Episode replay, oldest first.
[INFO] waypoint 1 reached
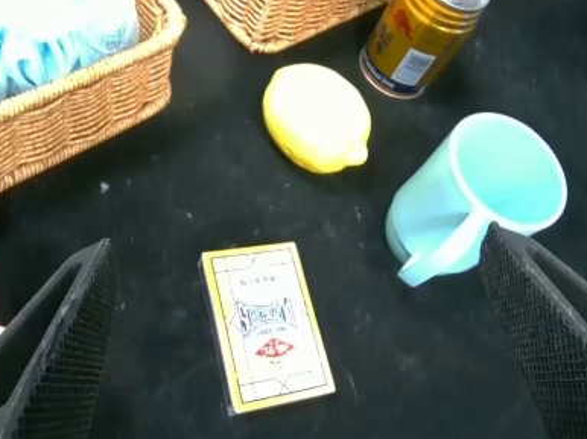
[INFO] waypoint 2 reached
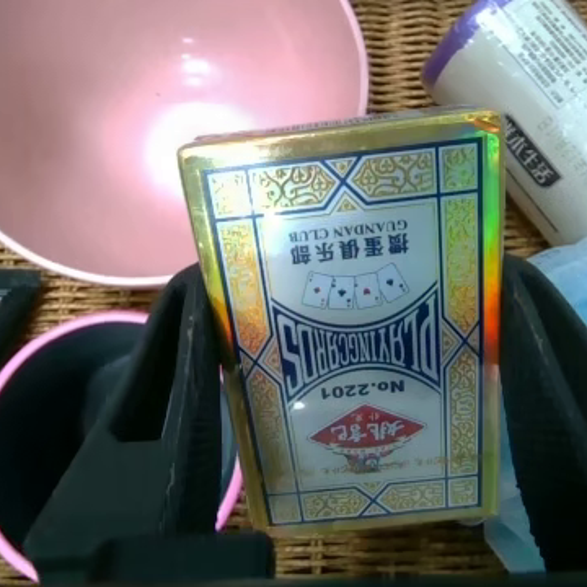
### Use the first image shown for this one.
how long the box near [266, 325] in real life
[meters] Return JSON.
{"value_m": 0.096}

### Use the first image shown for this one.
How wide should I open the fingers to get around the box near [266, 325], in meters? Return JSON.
{"value_m": 0.062}

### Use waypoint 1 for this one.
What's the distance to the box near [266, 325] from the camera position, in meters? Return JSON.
{"value_m": 0.291}

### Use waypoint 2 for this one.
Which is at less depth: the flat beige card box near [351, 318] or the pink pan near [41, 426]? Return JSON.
{"value": "flat beige card box"}

